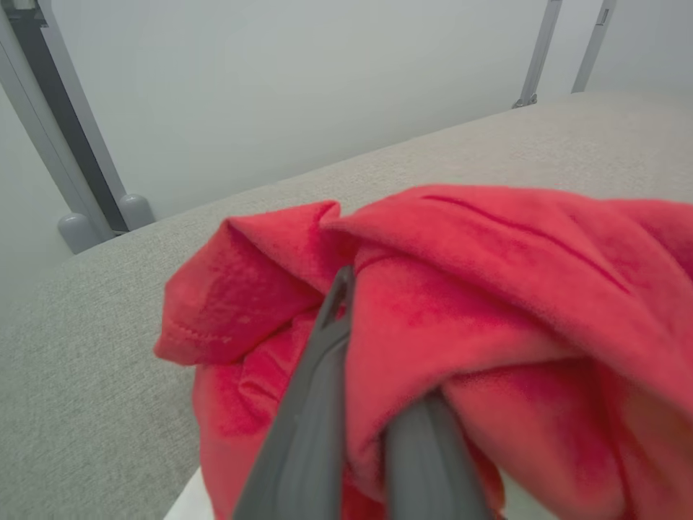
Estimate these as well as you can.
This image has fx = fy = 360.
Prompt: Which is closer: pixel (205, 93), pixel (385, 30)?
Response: pixel (205, 93)

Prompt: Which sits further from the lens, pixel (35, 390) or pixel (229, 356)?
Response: pixel (35, 390)

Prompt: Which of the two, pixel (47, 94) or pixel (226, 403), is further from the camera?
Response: pixel (47, 94)

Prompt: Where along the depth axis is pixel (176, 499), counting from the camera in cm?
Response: 14.2 cm

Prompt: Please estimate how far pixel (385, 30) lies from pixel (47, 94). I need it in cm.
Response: 52.8 cm

